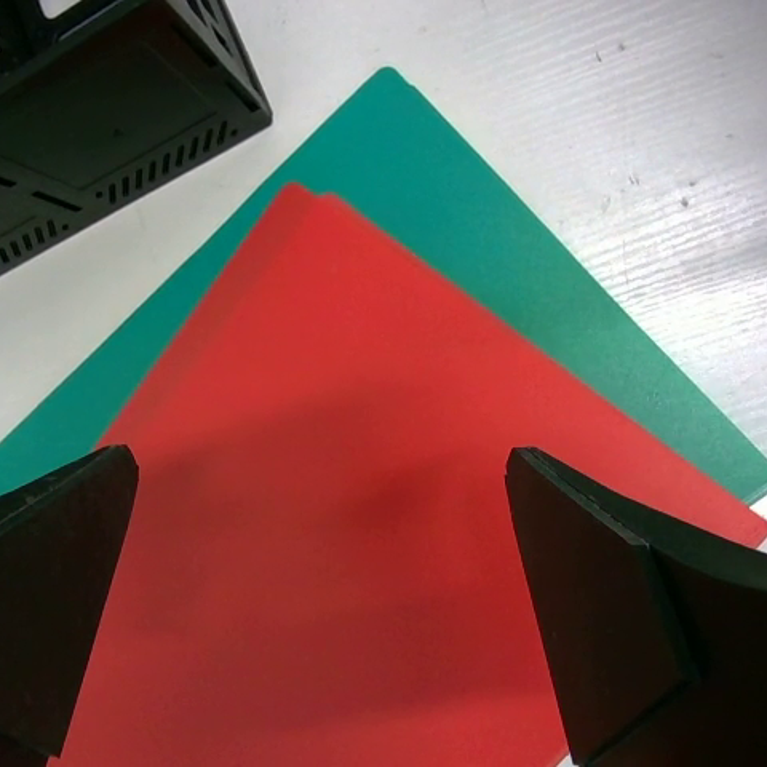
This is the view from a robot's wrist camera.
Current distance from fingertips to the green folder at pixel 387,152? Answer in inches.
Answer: 5.4 in
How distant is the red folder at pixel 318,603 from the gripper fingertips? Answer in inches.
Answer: 3.9 in
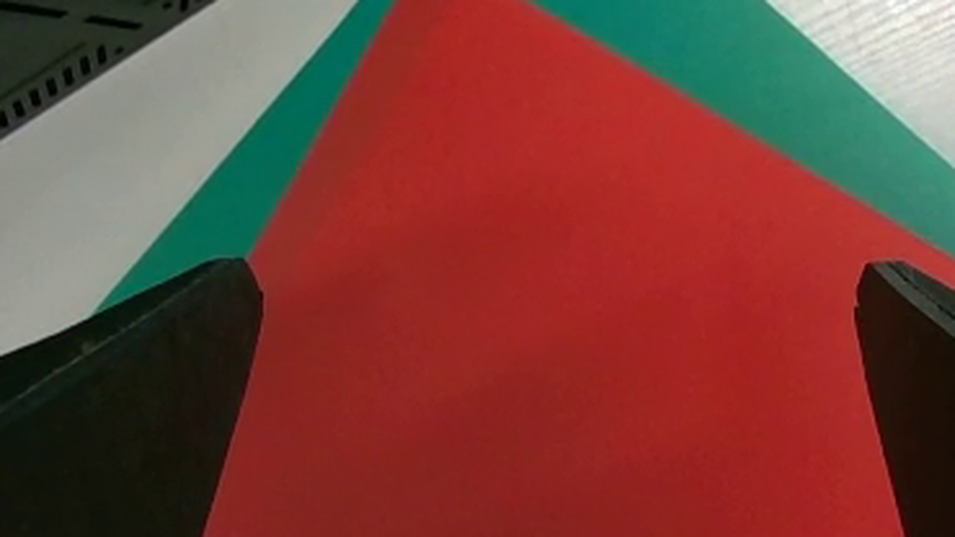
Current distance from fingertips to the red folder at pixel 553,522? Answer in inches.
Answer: 6.2 in
